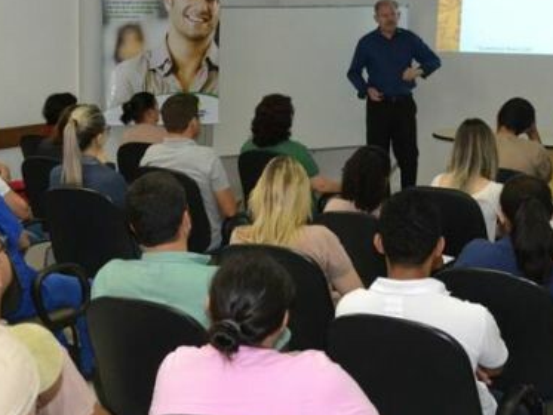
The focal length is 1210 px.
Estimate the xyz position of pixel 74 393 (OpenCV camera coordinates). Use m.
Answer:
(-0.45, 0.42, 2.71)

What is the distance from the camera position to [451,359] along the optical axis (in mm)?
3006

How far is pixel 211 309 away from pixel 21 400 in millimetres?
752

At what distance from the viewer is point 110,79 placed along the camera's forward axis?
9.39 meters

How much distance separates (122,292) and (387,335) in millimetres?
792

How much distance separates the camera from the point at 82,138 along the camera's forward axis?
18.7ft

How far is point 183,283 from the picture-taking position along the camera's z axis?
3.37 m

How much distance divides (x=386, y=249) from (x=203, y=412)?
1.06 metres

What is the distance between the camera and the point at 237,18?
10480mm

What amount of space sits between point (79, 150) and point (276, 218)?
71.9 inches

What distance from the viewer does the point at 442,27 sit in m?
10.8

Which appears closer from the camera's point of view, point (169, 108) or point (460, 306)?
point (460, 306)

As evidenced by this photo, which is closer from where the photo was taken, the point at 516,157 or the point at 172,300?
the point at 172,300

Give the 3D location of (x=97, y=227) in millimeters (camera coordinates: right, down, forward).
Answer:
(-755, 85, 5058)

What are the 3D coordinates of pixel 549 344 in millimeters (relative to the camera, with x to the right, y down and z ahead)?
(789, 397, 3618)

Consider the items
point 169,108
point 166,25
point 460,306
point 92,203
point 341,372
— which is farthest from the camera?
point 166,25

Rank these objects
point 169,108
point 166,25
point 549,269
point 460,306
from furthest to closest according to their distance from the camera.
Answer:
point 166,25 > point 169,108 > point 549,269 > point 460,306

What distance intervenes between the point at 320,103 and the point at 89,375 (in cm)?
663

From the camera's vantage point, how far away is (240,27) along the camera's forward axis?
10.5m

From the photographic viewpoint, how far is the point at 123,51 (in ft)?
31.0

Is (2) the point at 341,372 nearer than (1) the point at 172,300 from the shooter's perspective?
Yes

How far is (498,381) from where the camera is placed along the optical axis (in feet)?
12.3

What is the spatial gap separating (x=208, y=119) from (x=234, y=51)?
80 cm
